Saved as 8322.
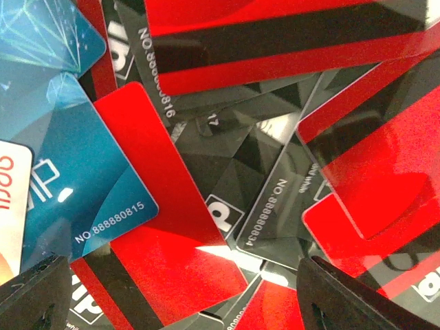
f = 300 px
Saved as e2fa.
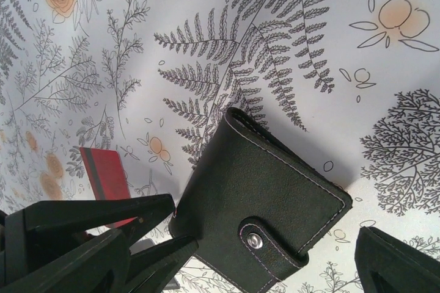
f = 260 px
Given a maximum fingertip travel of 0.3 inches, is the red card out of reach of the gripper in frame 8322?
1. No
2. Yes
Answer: 2.
